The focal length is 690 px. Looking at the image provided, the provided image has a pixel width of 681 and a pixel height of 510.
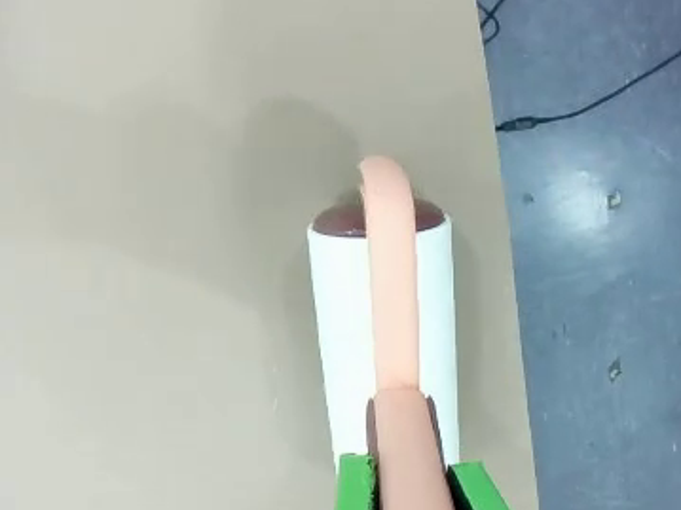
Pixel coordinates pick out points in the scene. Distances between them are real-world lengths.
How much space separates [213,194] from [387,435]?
0.125 meters

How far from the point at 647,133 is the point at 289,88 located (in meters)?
0.988

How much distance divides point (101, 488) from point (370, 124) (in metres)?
0.187

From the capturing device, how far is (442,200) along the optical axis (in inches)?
9.53

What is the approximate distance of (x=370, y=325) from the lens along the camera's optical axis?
186 millimetres

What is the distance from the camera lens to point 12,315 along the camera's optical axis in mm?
252

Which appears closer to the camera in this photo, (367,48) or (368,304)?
(368,304)

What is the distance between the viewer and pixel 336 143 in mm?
236

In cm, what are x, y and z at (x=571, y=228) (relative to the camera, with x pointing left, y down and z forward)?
(-38.2, -4.8, 109.9)

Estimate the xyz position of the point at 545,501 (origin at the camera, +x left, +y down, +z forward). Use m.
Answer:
(-0.395, 0.483, 1.245)

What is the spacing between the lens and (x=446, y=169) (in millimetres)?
239

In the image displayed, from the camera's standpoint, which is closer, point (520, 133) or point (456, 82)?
point (456, 82)

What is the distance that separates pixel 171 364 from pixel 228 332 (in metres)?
0.027

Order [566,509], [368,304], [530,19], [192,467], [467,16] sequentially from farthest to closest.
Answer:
[566,509] → [530,19] → [192,467] → [467,16] → [368,304]

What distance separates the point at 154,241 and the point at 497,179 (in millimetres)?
125

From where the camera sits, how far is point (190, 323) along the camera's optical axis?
0.253 meters

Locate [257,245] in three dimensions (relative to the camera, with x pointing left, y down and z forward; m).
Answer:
(0.030, -0.004, 0.246)

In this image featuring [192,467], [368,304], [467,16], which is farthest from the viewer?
[192,467]

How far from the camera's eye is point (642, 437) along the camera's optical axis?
1.209 metres

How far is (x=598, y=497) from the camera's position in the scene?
1.245 meters

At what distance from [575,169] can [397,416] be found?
1.007m

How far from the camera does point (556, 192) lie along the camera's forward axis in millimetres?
1084

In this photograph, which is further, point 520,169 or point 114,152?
point 520,169
